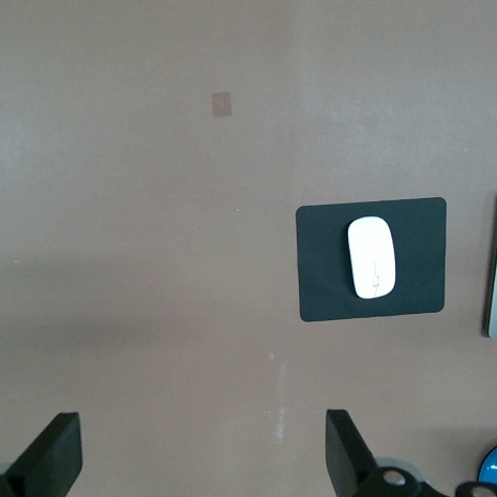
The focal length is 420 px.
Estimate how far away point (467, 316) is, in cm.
59.7
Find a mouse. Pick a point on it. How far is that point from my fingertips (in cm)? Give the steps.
Where the fingertips would meet: pixel (205, 418), depth: about 16.4 cm
Mouse: pixel (372, 249), depth: about 56.5 cm
Forward = object depth - fingertip depth = 56.5 - 16.4 = 40.1 cm
Right of the fingertips: about 20.2 cm
Down from the fingertips: about -8.0 cm
Straight-line distance = sqrt(forward^2 + right^2 + down^2) = sqrt(40.1^2 + 20.2^2 + (-8.0)^2) = 45.6 cm
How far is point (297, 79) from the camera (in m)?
0.529
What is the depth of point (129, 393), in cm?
60.3
